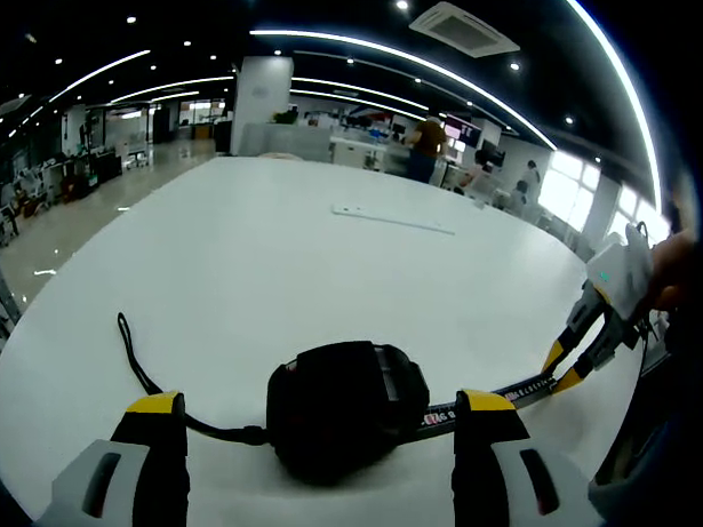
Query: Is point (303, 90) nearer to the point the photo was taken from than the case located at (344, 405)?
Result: No.
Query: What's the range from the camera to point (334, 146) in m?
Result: Approximately 2.81 m.
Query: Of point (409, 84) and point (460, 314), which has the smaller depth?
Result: Point (460, 314).
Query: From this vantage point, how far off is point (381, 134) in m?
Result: Approximately 4.95 m.
